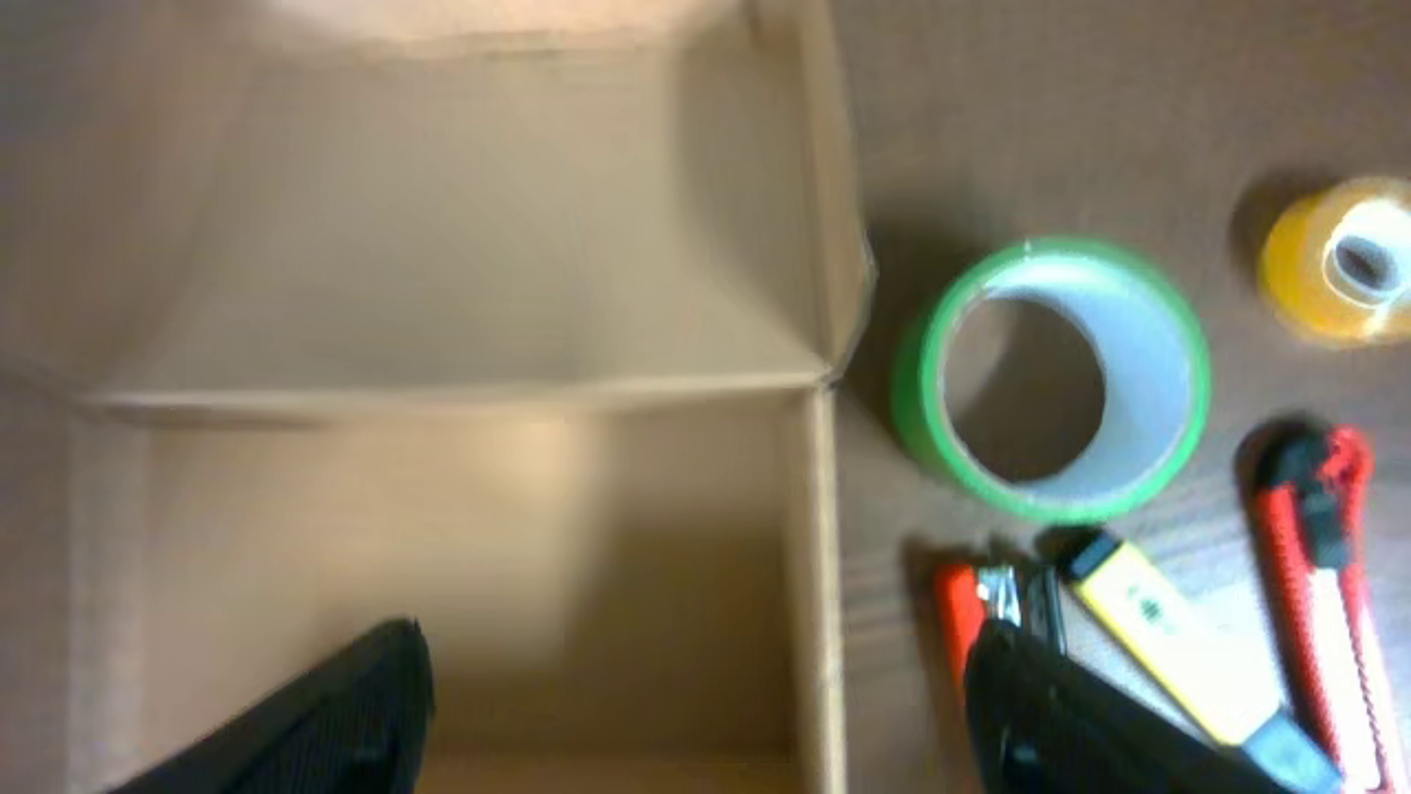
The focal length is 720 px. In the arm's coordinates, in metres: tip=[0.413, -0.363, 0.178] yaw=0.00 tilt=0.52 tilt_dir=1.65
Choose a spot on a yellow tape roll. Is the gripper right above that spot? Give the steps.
Yellow tape roll: pixel (1334, 263)
Spot straight below the gripper: (727, 514)
Error right in the picture ~ 0.218 m
Error up in the picture ~ 0.093 m
Picture right, in the arm's axes = (cos(yaw), sin(yaw)) = (cos(0.00), sin(0.00)) = (1.000, 0.000)
Picture up, in the arm's axes = (-sin(yaw), cos(yaw)) = (0.000, 1.000)
Move = error right * picture right + error up * picture up = 0.218 * (1.000, 0.000) + 0.093 * (0.000, 1.000) = (0.218, 0.093) m
Target = tip + move = (0.413, -0.363) + (0.218, 0.093) = (0.631, -0.270) m
Length of the move = sqrt(0.218**2 + 0.093**2) = 0.237 m
Lined up (within 0.02 m)? 0.237 >= 0.02, so no
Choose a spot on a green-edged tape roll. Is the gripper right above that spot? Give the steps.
Green-edged tape roll: pixel (1090, 279)
Spot straight below the gripper: (727, 514)
Error right in the picture ~ 0.120 m
Error up in the picture ~ 0.082 m
Picture right, in the arm's axes = (cos(yaw), sin(yaw)) = (cos(0.00), sin(0.00)) = (1.000, 0.000)
Picture up, in the arm's axes = (-sin(yaw), cos(yaw)) = (0.000, 1.000)
Move = error right * picture right + error up * picture up = 0.120 * (1.000, 0.000) + 0.082 * (0.000, 1.000) = (0.120, 0.082) m
Target = tip + move = (0.413, -0.363) + (0.120, 0.082) = (0.533, -0.281) m
Length of the move = sqrt(0.120**2 + 0.082**2) = 0.145 m
Lined up (within 0.02 m)? 0.145 >= 0.02, so no
